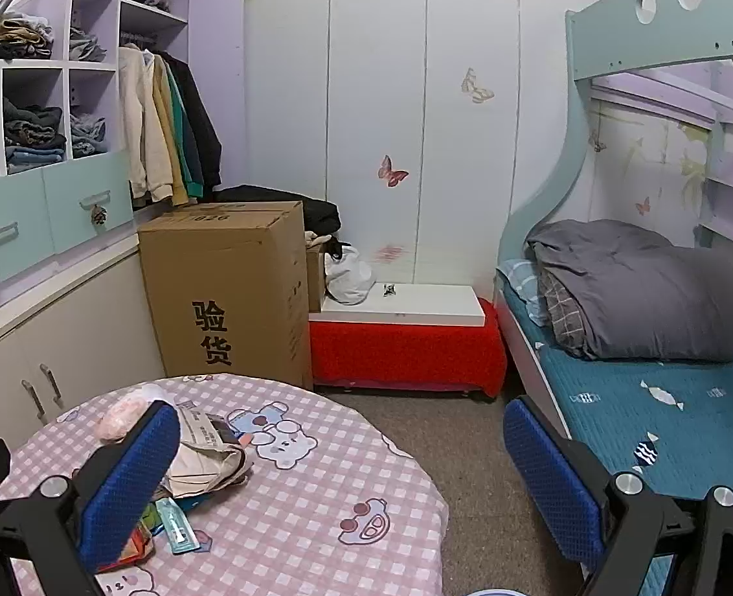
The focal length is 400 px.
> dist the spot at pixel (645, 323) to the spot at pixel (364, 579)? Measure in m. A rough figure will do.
Around 1.16 m.
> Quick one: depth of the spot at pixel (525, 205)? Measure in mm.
Around 1586 mm.
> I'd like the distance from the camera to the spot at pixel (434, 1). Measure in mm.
Around 1283 mm.
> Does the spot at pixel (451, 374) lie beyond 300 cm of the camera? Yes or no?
No.
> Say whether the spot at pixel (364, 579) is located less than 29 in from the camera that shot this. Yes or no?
Yes.
